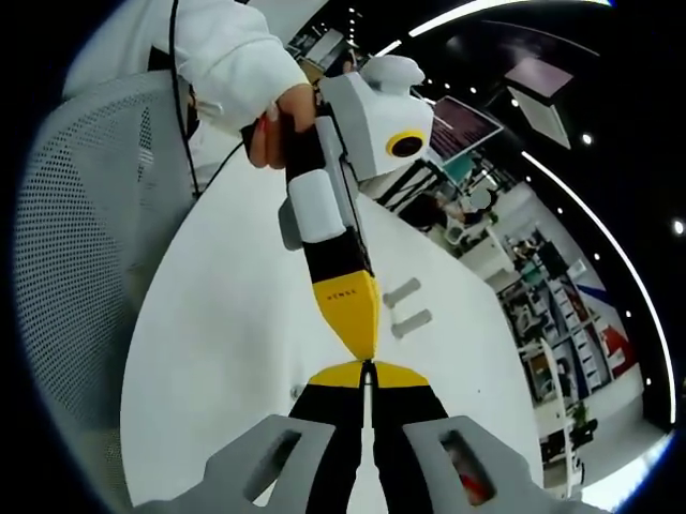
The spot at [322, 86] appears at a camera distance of 11.2cm.
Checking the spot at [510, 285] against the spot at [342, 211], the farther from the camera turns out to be the spot at [510, 285].
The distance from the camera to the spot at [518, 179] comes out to 451.9cm.
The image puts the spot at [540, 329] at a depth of 301.4cm.
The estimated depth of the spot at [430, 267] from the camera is 58.2cm.
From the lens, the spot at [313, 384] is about 8.2cm away.
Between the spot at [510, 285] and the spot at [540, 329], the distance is 109.8cm.
